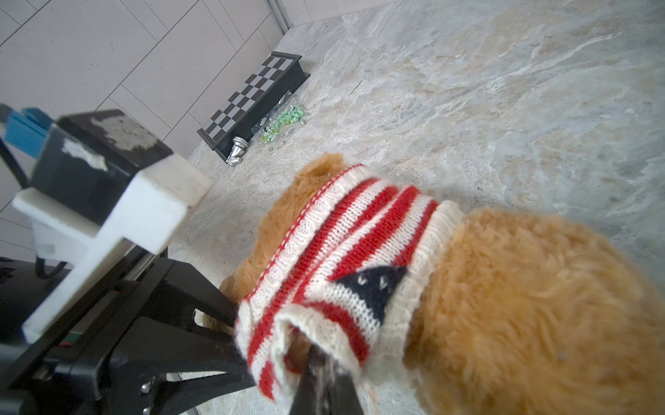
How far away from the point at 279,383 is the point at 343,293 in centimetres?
3.7

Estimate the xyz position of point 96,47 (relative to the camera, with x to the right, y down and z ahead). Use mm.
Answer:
(-452, -335, 473)

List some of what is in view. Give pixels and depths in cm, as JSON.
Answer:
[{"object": "golden-brown teddy bear", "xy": [521, 305], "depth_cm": 8.1}, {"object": "red-and-white striped sweater", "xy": [345, 244], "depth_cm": 10.2}]

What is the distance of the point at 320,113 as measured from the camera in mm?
412

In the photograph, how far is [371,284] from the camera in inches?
3.52

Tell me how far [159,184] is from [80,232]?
0.03m

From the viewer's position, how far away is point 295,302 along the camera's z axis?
94mm

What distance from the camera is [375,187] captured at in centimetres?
11.9

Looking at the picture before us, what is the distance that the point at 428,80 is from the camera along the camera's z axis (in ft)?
1.09

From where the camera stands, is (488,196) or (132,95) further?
(132,95)

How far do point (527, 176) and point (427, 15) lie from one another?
34.6cm

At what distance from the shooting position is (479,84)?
28.9 cm

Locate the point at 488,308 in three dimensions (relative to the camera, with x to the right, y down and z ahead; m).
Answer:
(0.061, 0.029, 0.085)

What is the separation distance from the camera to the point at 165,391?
0.14 meters

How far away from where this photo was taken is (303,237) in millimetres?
111

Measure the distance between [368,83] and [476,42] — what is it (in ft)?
0.50

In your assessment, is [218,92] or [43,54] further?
[218,92]

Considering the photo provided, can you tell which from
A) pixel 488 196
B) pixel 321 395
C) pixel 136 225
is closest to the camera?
pixel 321 395
